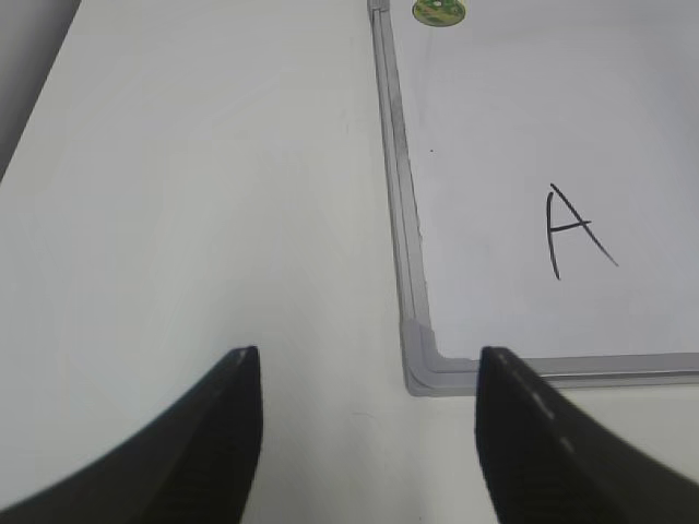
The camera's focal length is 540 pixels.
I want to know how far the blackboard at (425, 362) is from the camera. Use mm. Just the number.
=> 336
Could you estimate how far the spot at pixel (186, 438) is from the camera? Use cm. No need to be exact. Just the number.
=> 8
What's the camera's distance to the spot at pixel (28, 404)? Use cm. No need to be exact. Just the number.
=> 33
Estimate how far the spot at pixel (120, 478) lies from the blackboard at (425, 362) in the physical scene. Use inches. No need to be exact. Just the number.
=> 11
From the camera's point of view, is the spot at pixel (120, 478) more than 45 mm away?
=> yes
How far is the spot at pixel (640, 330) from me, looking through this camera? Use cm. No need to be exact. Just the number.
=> 35
